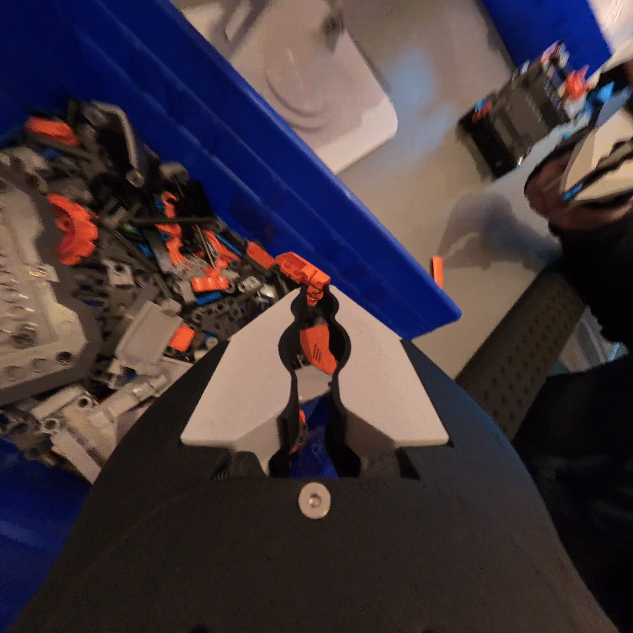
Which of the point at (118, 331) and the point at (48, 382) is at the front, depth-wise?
point at (48, 382)
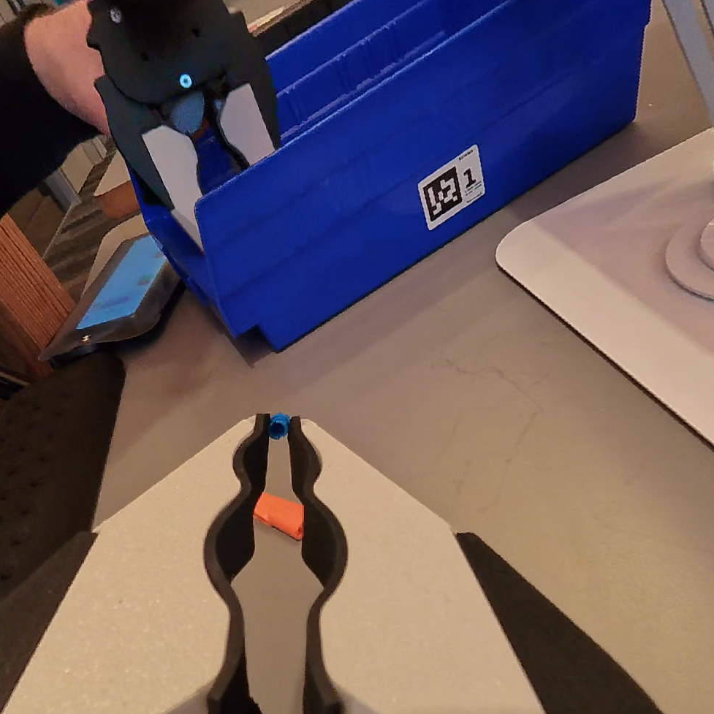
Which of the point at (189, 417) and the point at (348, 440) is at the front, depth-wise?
point at (348, 440)
